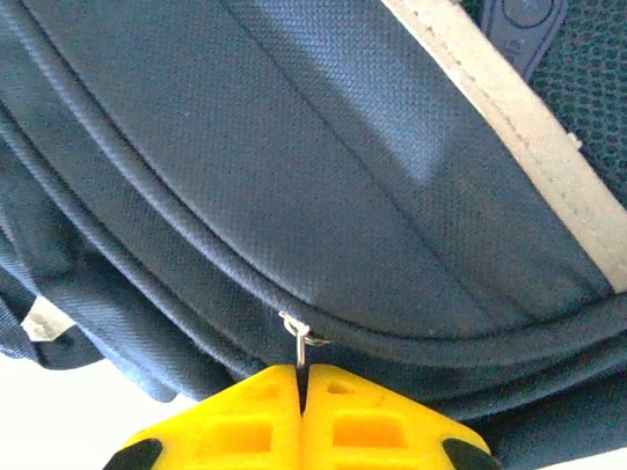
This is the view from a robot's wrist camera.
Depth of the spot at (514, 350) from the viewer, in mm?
approximately 82 millimetres

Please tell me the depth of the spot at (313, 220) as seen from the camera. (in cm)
approximately 8.5 centimetres

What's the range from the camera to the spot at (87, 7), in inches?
approximately 3.2 inches

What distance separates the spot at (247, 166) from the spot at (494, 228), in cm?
approximately 4.5 centimetres

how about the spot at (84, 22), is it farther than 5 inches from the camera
no

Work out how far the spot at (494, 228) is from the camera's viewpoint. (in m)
approximately 0.079 metres

